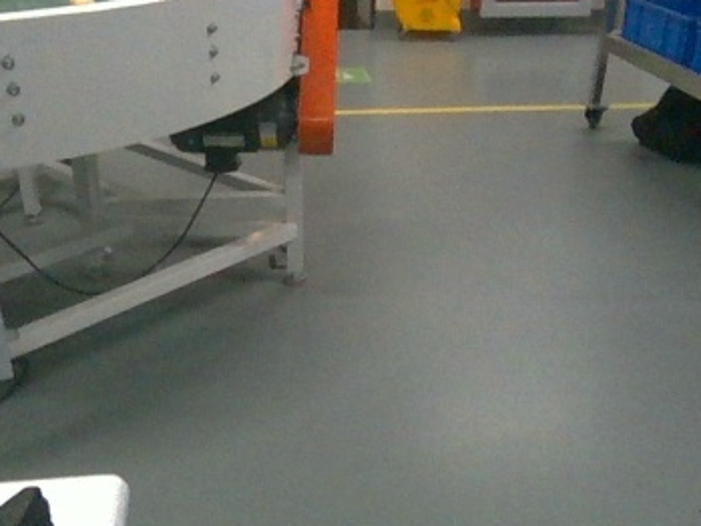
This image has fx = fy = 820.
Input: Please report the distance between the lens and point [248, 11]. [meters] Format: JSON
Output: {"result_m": 1.611}
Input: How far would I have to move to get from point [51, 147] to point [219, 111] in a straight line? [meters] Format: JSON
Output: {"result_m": 0.363}
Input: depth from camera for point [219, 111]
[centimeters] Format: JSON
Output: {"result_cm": 160.0}
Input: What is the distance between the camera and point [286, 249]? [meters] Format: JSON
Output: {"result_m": 2.392}
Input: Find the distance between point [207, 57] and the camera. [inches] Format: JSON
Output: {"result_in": 60.3}
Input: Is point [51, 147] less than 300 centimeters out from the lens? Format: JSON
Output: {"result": true}
